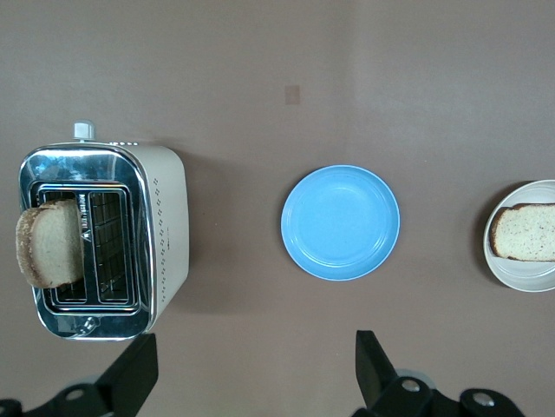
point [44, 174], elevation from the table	18 centimetres.
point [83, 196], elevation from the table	18 centimetres.
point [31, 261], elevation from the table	22 centimetres.
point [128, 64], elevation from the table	0 centimetres.
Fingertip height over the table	42 centimetres.
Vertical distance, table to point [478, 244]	0 centimetres.
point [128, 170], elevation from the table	18 centimetres.
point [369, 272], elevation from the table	2 centimetres.
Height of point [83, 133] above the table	13 centimetres.
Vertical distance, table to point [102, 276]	17 centimetres.
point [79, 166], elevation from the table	18 centimetres.
